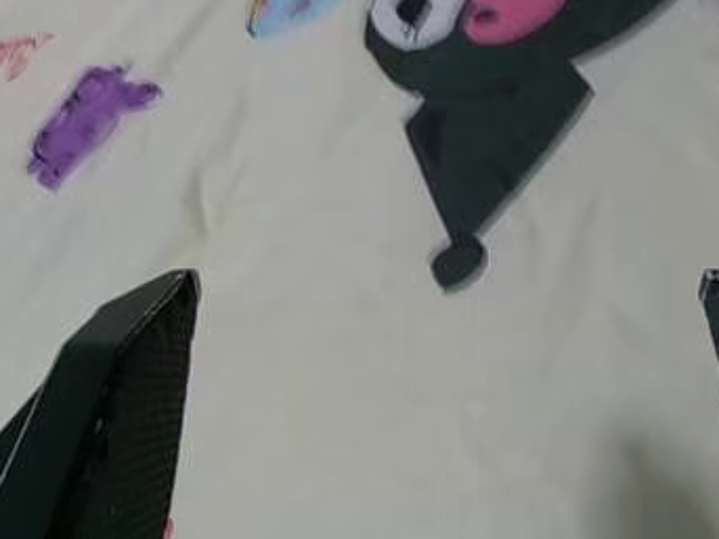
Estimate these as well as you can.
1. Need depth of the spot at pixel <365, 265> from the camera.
Approx. 27.2 cm.
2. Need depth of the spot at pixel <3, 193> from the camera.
Approx. 50.6 cm.
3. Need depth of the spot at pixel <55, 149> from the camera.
Approx. 49.8 cm.
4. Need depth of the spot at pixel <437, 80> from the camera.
Approx. 30.3 cm.
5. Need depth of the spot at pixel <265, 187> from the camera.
Approx. 33.6 cm.
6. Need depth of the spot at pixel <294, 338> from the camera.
Approx. 27.4 cm.
